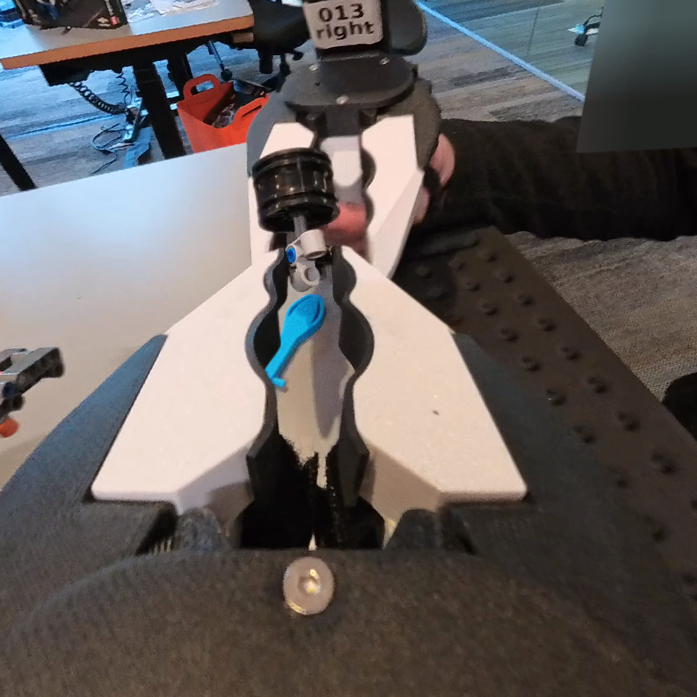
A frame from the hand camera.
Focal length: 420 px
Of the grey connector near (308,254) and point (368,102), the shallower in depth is the grey connector near (308,254).
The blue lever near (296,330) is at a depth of 0.281 meters.
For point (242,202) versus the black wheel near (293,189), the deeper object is point (242,202).
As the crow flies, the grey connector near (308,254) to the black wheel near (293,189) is 0.023 meters.
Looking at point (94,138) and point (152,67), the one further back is point (94,138).
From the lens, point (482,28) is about 2.668 meters away.
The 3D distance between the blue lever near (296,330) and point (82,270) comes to 0.211 meters.
